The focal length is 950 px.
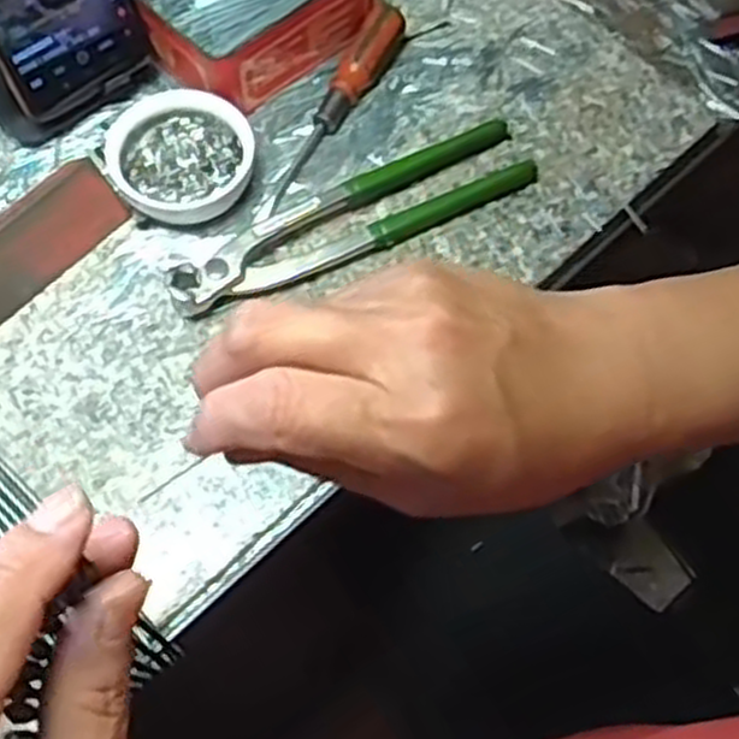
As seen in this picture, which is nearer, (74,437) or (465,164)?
(74,437)

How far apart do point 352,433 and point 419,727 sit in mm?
418

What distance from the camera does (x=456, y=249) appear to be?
498mm

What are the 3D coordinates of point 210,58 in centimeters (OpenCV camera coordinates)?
(-8.3, -16.2, 49.9)

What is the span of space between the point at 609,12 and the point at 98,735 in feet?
1.801

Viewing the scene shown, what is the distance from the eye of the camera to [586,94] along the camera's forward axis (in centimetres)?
54.7

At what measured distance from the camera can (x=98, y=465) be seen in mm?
440

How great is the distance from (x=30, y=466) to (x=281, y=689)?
2.107 feet

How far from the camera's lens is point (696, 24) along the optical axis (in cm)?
60.6

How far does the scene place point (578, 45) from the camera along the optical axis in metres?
0.562

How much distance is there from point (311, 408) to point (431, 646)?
388 mm

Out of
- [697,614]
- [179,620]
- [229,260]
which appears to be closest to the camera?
[179,620]

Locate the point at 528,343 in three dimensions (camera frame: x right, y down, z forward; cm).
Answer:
(4.4, -0.7, 26.1)

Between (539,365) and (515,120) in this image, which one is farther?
(515,120)

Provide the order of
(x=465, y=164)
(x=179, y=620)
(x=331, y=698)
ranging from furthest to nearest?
(x=331, y=698) → (x=465, y=164) → (x=179, y=620)

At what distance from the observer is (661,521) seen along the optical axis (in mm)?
1216

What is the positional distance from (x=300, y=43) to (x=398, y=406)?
0.348 metres

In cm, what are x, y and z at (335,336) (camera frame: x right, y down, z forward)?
(-0.9, -0.8, 24.0)

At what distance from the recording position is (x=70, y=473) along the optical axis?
1.438 ft

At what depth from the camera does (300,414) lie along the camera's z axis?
0.233m

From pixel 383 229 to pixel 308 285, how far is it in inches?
1.89

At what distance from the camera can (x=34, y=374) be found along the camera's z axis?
1.507ft
